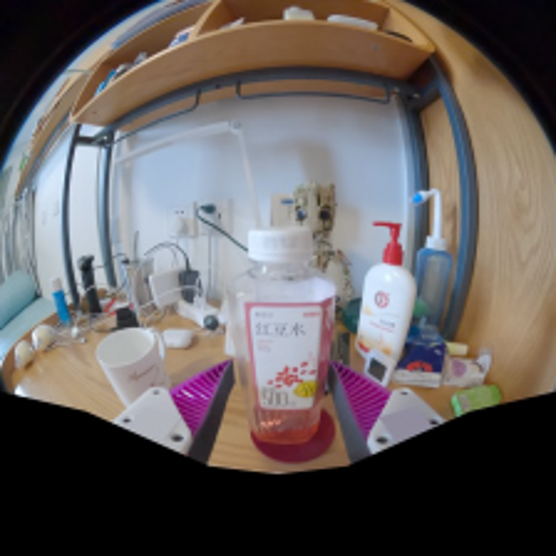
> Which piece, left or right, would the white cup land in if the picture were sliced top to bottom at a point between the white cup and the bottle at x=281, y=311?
Left.
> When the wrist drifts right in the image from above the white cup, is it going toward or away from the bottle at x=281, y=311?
Toward.
